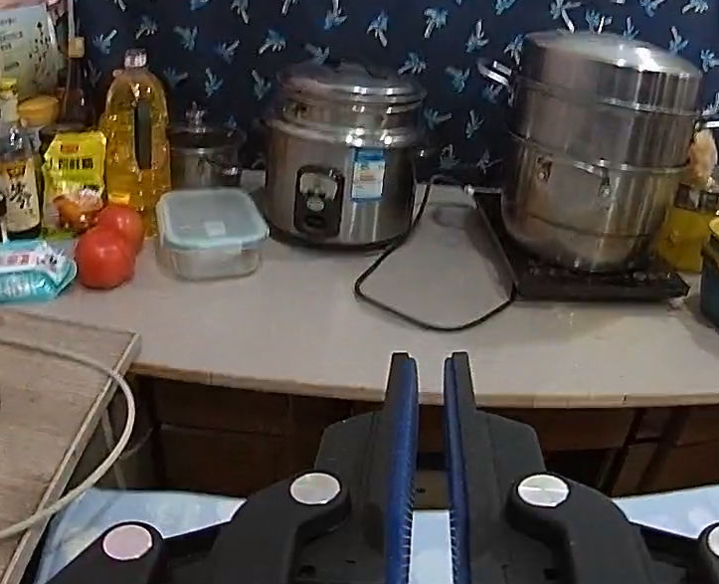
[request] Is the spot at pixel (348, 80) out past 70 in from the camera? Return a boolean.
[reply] False
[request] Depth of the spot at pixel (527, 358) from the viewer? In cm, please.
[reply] 73.6 cm.
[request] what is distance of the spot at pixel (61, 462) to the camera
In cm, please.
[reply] 47.8 cm.
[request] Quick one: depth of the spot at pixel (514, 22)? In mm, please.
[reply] 1014 mm.
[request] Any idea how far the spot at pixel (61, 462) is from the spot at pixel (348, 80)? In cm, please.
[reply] 64.2 cm.
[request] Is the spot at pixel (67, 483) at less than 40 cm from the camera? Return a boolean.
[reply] False
